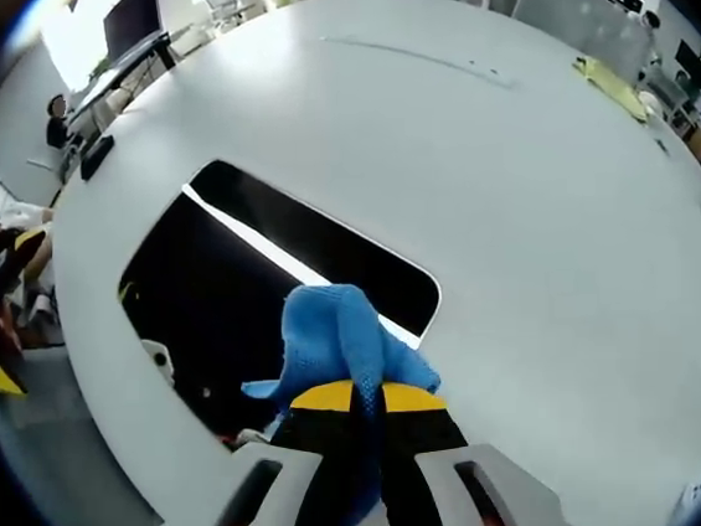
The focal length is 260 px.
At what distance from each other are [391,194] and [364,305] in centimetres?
9.1

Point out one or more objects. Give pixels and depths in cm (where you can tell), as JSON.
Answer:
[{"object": "blue cloth", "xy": [338, 340], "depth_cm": 11.6}, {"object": "mirror", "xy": [241, 272]}]

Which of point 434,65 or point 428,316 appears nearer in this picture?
point 428,316

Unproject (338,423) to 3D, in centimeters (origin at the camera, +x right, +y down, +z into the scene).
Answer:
(-0.4, 5.2, 7.3)

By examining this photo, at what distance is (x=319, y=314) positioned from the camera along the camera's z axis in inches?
4.74

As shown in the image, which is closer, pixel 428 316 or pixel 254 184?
pixel 428 316

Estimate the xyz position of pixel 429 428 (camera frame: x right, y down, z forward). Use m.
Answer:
(0.025, 0.053, 0.069)

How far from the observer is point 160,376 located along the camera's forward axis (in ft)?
0.469

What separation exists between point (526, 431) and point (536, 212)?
6.07 inches

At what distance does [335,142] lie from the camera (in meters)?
0.202

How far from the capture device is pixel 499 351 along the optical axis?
0.130 meters

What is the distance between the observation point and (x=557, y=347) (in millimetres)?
123

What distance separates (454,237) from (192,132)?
30.7 centimetres

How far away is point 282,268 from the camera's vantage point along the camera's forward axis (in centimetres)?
15.8

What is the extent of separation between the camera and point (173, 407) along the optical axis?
0.439ft

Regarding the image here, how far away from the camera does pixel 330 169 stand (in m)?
0.191

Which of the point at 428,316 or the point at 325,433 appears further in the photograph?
the point at 428,316

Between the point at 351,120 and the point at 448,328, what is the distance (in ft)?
0.619
